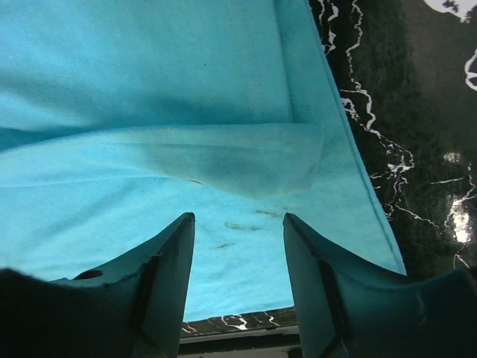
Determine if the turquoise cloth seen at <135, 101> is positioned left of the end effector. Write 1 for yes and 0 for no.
1
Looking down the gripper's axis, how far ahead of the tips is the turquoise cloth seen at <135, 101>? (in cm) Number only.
4.7
